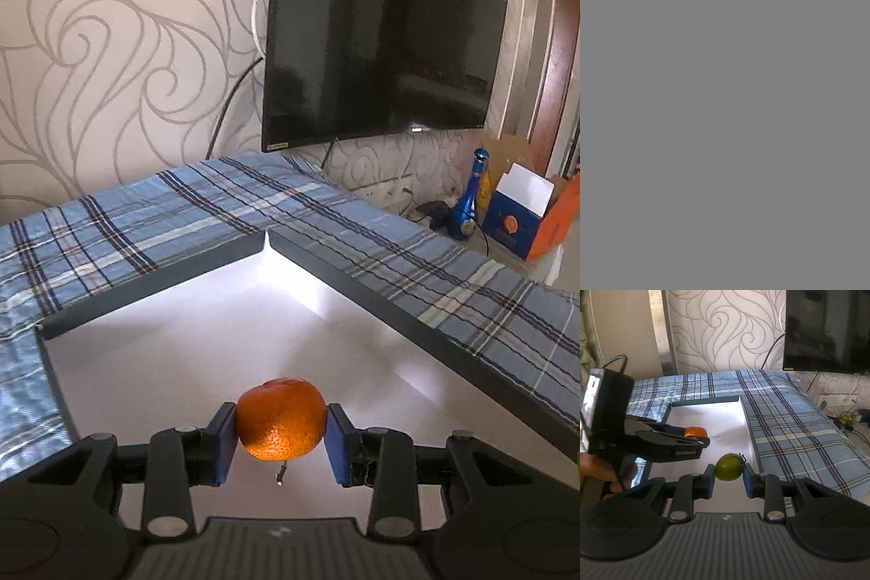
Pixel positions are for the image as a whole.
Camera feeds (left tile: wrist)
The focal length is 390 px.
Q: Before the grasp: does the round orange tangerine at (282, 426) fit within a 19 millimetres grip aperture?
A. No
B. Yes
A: A
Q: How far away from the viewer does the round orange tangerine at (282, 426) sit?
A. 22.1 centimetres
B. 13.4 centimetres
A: B
